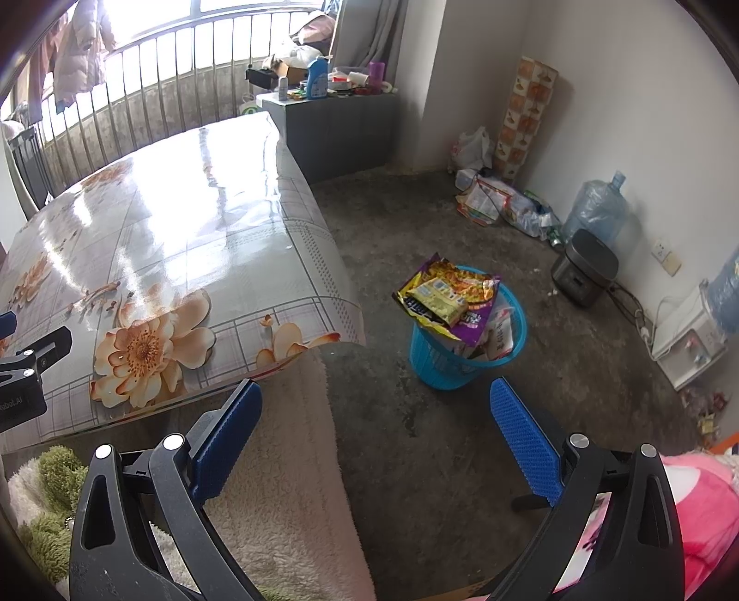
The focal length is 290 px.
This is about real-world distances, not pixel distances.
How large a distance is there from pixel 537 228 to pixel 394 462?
1.113 m

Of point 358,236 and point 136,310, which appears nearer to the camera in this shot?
point 136,310

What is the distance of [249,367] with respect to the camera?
0.158 metres

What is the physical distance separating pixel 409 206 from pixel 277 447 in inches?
42.94

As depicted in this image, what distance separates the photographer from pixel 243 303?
183 millimetres

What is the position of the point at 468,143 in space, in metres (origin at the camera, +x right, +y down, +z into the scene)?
(0.452, -0.816, 1.219)

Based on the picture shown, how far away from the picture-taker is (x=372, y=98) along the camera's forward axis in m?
1.009

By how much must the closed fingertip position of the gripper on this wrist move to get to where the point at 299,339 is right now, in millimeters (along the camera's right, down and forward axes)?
(-52, -14, 45)

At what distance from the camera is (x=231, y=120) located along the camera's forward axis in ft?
1.423

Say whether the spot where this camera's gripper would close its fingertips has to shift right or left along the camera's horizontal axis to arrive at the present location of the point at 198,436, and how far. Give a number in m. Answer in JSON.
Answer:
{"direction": "left", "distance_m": 0.057}

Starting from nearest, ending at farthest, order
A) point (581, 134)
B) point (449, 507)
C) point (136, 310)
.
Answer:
point (136, 310) → point (449, 507) → point (581, 134)

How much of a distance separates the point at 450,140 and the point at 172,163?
1.333m

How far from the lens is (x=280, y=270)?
0.208 meters

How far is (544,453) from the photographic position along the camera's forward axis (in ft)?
0.204

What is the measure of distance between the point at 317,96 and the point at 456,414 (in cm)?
118.3

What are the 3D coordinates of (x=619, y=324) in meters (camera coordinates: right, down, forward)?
(1.025, 0.086, 0.880)

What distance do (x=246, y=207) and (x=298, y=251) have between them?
94 mm

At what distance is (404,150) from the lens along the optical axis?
130.2cm

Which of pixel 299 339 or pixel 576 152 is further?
pixel 576 152

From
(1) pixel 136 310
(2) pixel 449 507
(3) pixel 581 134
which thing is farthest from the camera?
(3) pixel 581 134

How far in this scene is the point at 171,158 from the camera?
333mm

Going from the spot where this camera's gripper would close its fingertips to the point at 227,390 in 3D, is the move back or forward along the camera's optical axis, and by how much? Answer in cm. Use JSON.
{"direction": "forward", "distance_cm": 2.9}

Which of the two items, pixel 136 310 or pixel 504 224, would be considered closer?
pixel 136 310

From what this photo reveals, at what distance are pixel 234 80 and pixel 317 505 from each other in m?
2.531

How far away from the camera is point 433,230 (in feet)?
3.437

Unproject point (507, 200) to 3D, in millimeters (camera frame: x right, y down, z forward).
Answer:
(586, -469, 1132)

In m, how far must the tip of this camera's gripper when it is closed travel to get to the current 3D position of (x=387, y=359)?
0.571
